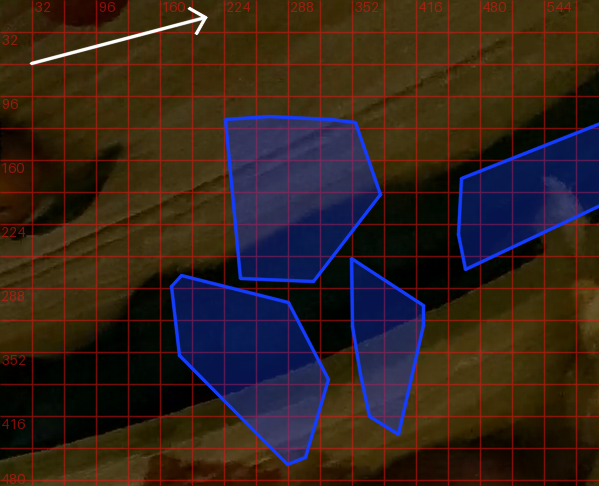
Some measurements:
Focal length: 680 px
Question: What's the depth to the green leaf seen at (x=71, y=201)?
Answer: 19.3 cm.

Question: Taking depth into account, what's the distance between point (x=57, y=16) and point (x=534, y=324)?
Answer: roughly 14.4 cm

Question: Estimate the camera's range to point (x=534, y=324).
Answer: I'd estimate 17.1 cm.

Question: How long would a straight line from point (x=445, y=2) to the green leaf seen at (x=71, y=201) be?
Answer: Straight line: 12.5 cm.

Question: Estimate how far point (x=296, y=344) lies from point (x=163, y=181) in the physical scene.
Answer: I get 6.4 cm.

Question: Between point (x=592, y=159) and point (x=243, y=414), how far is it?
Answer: approx 11.9 cm

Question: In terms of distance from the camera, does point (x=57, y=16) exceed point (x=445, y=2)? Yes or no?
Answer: no

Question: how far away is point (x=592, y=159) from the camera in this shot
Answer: About 18.4 cm from the camera.

